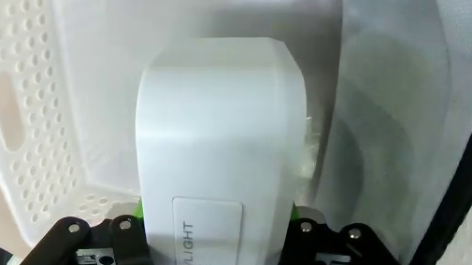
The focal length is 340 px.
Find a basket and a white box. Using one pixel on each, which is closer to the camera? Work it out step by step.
Basket: at (2, 38), depth ≈ 17.2 cm
White box: at (216, 132), depth ≈ 8.0 cm
Depths: 8.0 < 17.2
Closer to the camera: white box
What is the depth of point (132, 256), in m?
0.088
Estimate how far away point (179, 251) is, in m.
0.095
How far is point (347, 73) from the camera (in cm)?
14.9
